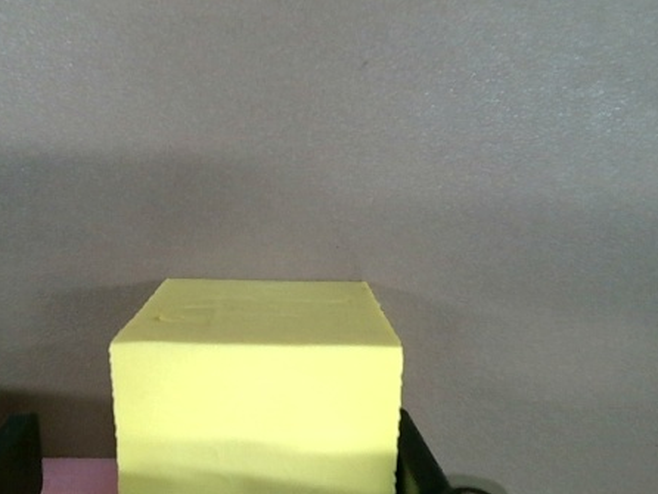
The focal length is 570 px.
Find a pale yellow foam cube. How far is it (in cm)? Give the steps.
Position in the image: (258, 404)
Edge pixels: (114, 421), (399, 421)
Size in the image = 399 - 114 = 285 px
Actual size ≈ 6.0 cm
Depth = focal length · actual size / size in the image = 570 · 6.0 / 285 = 12.0 cm
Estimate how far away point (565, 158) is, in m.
0.166
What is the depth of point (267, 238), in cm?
17.5
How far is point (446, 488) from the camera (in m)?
0.111
